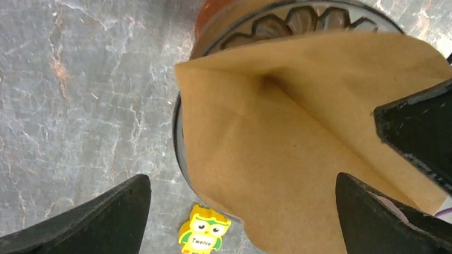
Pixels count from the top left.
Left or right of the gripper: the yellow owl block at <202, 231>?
Left
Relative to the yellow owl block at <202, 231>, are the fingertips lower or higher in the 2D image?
Higher
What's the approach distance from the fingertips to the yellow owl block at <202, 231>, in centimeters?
8.7cm
